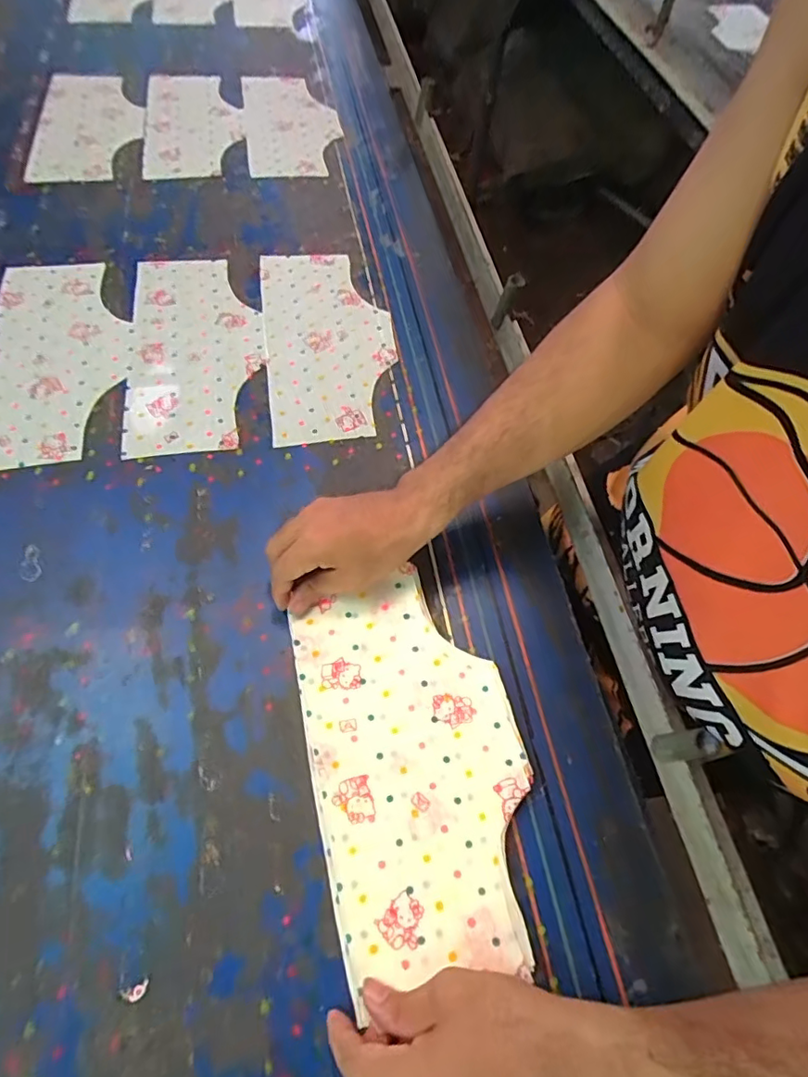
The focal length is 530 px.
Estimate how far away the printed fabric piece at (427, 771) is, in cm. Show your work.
Edge pixels: (412, 569), (482, 970)
Real size: about 31.6 cm
Apparent size = sqrt((482 - 412)^2 + (970 - 569)^2) = 407 px
Distance from the camera = focal length * real size / apparent size = 530 * 31.6 / 407 = 41.1 cm
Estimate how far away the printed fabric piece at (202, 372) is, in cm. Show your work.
Edge pixels: (206, 260), (189, 453)
Real size: about 22.2 cm
Apparent size = sqrt((206 - 189)^2 + (453 - 260)^2) = 194 px
Distance from the camera = focal length * real size / apparent size = 530 * 22.2 / 194 = 60.6 cm
